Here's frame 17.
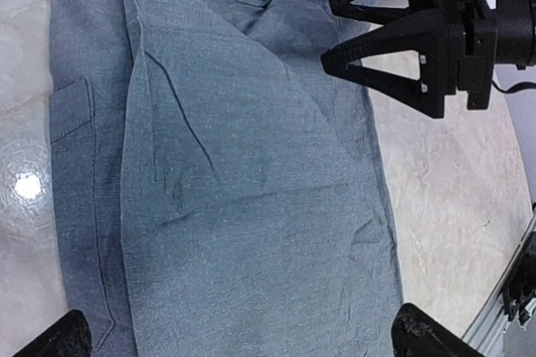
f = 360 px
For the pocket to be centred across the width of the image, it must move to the right.
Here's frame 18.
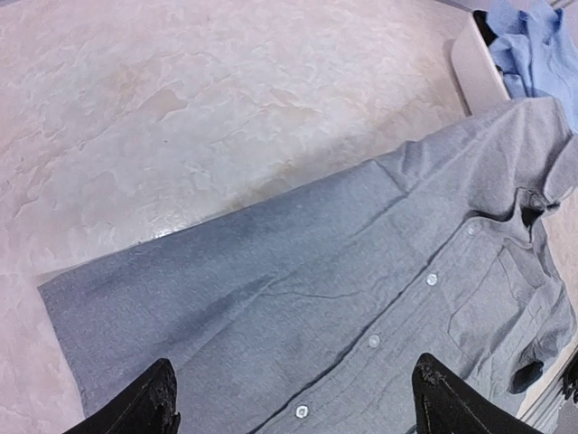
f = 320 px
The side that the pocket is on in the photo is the right.
